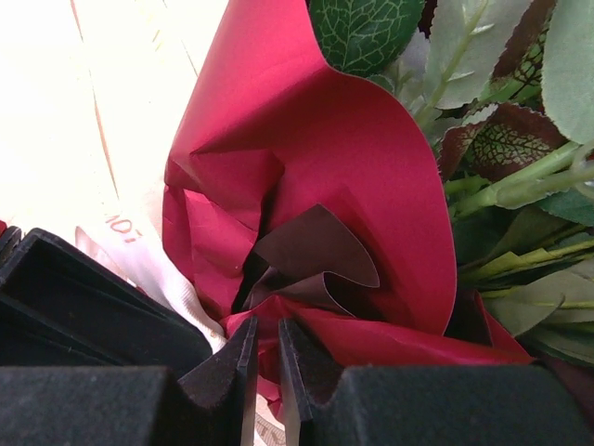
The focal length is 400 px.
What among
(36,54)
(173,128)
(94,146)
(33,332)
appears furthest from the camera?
(36,54)

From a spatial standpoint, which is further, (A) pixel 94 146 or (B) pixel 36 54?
(B) pixel 36 54

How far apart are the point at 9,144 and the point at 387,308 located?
1.198 ft

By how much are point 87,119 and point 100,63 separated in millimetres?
38

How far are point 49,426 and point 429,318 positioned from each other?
0.281ft

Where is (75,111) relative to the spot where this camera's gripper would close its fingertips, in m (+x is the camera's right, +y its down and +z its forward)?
(-0.137, -0.112, 0.114)

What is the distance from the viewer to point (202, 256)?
0.477 feet

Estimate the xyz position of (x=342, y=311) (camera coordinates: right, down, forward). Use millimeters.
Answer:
(13, 25, 112)

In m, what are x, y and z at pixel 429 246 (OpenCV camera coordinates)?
(0.029, 0.005, 0.090)

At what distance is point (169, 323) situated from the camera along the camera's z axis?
15.0cm

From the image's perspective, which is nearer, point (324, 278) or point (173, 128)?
point (324, 278)

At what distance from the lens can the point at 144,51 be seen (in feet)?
0.685

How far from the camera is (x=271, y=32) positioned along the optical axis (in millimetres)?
87

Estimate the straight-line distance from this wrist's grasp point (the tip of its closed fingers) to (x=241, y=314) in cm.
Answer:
1.2

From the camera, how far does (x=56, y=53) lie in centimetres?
26.4

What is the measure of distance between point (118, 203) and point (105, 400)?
9.11 inches

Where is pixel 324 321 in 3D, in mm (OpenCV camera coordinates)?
(7, 27, 111)

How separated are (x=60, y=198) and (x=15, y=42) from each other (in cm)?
13.0

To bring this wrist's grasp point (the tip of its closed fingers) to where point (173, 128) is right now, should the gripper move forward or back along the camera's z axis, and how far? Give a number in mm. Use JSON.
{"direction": "forward", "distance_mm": 58}

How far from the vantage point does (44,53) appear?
0.273m

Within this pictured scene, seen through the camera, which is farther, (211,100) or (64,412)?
(211,100)

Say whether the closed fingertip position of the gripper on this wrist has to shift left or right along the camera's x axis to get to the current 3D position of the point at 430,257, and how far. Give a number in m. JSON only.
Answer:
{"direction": "right", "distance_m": 0.040}

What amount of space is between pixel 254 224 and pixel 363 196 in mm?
38

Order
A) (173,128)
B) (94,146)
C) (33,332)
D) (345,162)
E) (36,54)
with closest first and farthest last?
(345,162), (33,332), (173,128), (94,146), (36,54)

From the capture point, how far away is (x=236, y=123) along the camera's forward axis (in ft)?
0.313

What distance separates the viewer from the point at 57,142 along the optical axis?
0.922 feet

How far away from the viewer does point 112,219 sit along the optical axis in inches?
9.79
